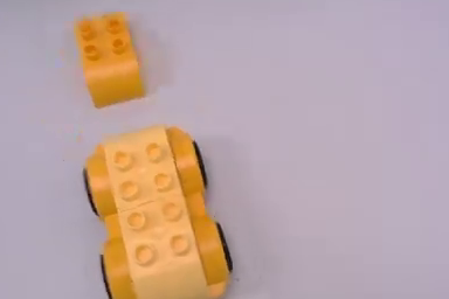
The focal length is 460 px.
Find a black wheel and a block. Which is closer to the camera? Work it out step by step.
Black wheel: pixel (228, 261), depth ≈ 22.0 cm
Block: pixel (104, 39), depth ≈ 26.9 cm
Comparison: 22.0 < 26.9
Closer to the camera: black wheel
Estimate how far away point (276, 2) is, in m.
0.311
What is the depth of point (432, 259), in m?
0.246
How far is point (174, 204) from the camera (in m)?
0.209
